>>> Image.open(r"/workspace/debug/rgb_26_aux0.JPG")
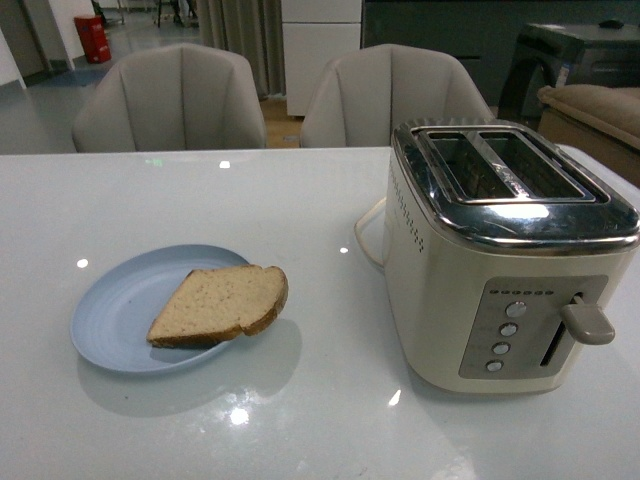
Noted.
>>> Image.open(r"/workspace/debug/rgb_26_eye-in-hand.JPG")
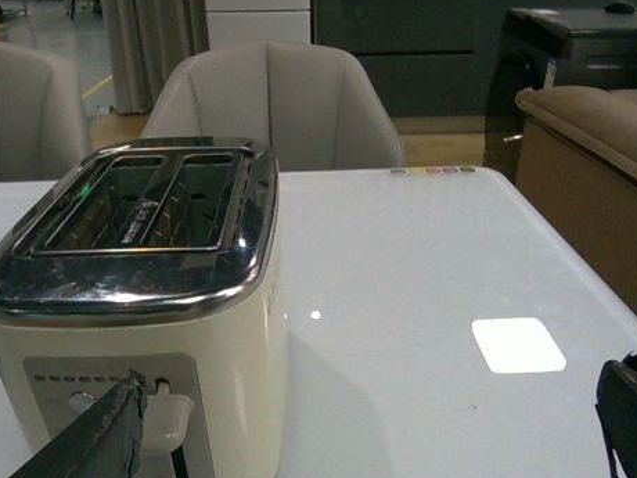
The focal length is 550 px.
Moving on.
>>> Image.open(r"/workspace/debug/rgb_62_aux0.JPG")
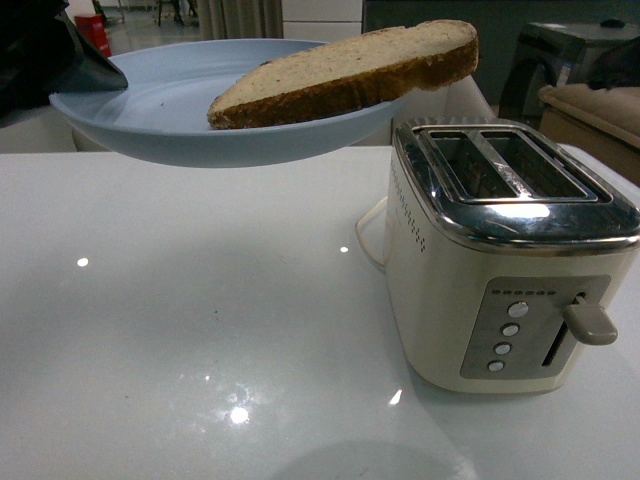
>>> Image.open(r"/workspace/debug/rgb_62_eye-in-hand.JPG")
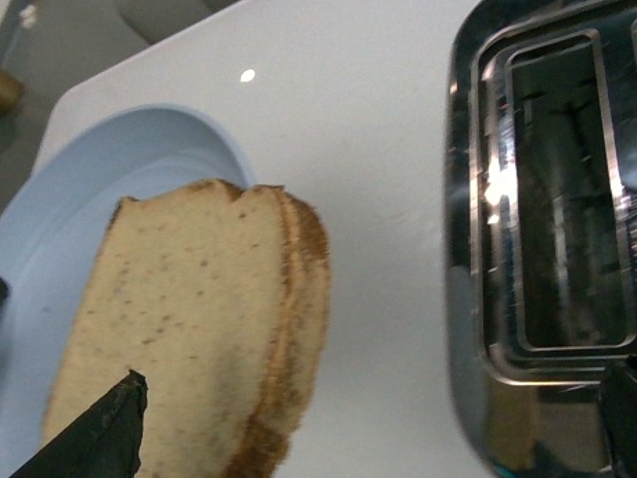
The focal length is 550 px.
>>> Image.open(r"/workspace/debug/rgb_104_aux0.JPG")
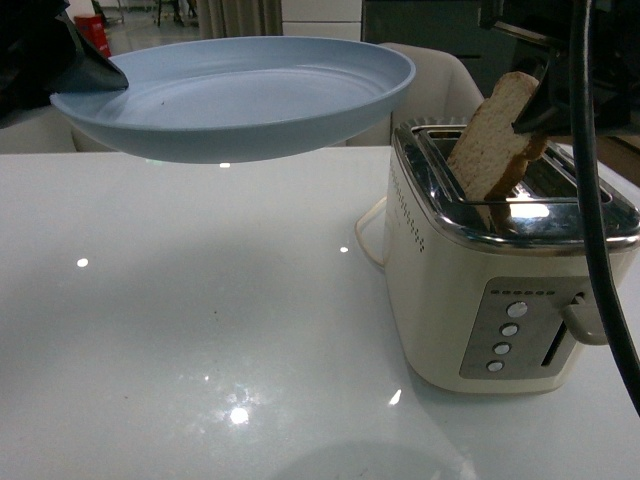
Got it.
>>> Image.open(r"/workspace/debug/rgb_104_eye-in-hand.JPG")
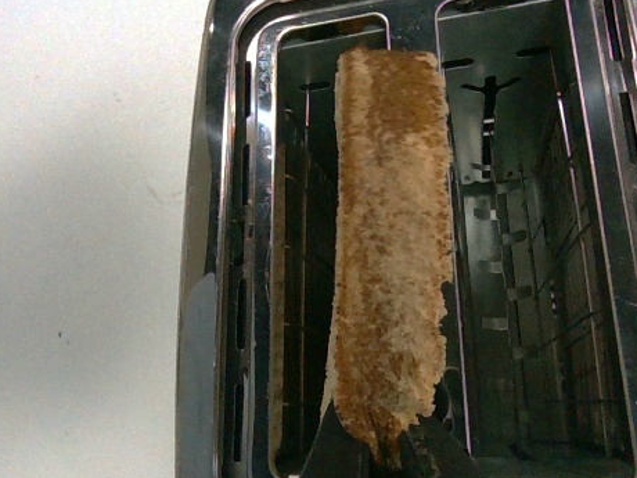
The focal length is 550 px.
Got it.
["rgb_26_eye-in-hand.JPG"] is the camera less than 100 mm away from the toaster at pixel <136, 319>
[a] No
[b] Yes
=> a
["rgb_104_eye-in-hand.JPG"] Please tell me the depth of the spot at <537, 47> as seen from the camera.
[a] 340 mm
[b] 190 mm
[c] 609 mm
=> b
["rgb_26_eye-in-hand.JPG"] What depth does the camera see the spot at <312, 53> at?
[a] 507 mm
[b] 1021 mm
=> b
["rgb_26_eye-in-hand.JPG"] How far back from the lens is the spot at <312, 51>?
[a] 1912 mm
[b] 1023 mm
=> b
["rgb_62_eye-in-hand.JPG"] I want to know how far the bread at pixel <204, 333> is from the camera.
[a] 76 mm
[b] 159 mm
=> b
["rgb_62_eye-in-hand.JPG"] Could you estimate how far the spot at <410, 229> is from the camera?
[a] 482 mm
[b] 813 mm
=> a
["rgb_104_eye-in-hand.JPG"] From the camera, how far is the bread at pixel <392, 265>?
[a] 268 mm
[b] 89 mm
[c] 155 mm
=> b
